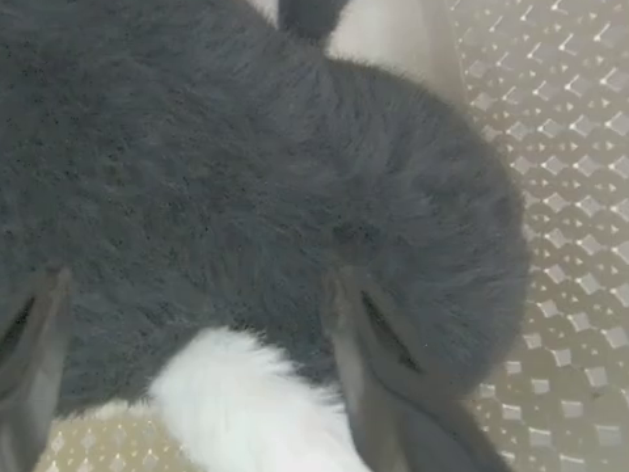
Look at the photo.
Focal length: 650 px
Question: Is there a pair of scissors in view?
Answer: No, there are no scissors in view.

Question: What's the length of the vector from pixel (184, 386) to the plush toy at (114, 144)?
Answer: 6.5 cm

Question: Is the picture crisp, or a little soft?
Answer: The picture is a little soft, with fine detail smeared.

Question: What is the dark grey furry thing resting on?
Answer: It is resting on a pale surface with a raised, bumpy pattern.

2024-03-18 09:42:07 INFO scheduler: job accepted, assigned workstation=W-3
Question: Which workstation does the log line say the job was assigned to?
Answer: Workstation W-3

